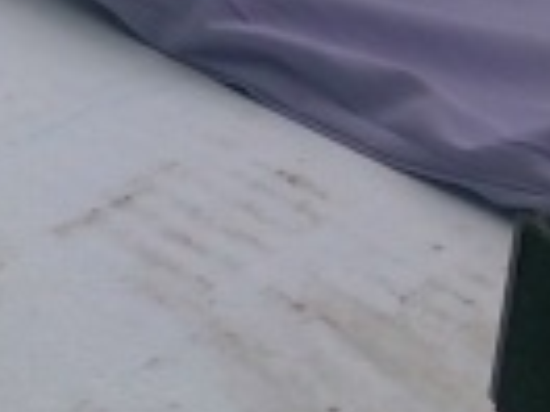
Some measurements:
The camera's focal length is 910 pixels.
distance camera the surface at [339, 305]
Use inches. Number only.
Answer: 8.3
distance camera the surface at [331, 314]
Use inches. Number only.
Answer: 8.2
distance camera the surface at [77, 280]
Use inches. Number only.
Answer: 7.9
distance camera the surface at [364, 260]
Use inches. Number only.
Answer: 9.0
distance camera the surface at [202, 393]
Use inches. Number only.
Answer: 7.0
distance camera the surface at [156, 355]
Use inches. Number only.
Answer: 7.2
